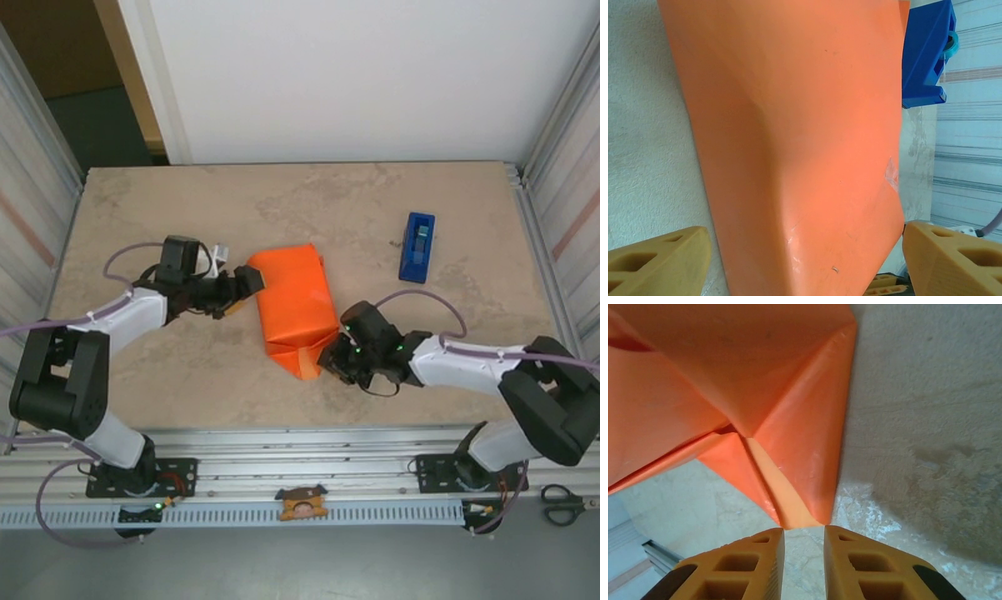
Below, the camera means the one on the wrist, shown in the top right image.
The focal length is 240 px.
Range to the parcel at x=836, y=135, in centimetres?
About 13.5 cm from the camera.

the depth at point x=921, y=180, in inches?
Somewhere near 21.7 in.

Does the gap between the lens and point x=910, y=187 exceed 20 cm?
Yes

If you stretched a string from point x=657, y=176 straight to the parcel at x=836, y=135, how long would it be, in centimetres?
About 10.3 cm apart.

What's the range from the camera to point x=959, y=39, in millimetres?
645 mm, roughly.

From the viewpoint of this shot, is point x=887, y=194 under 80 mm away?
No

